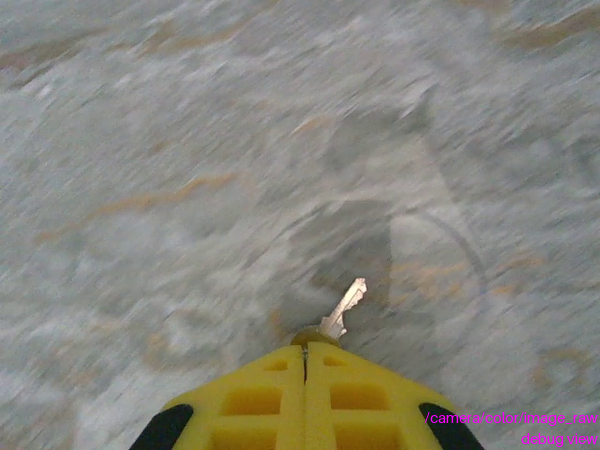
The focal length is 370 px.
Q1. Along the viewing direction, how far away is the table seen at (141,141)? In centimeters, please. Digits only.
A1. 11.0

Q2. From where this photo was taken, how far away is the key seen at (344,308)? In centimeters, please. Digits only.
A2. 10.2

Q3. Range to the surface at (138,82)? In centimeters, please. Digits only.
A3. 11.1

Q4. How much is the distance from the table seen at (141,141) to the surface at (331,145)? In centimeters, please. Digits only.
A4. 5.7

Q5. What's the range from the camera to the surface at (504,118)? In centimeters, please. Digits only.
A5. 10.0

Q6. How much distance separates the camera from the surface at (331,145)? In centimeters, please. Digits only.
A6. 10.5

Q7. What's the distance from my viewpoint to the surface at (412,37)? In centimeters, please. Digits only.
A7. 10.3

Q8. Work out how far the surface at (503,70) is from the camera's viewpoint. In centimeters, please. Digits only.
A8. 10.1

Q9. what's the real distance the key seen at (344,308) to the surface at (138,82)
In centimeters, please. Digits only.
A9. 9.2

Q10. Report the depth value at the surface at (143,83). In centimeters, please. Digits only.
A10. 11.1

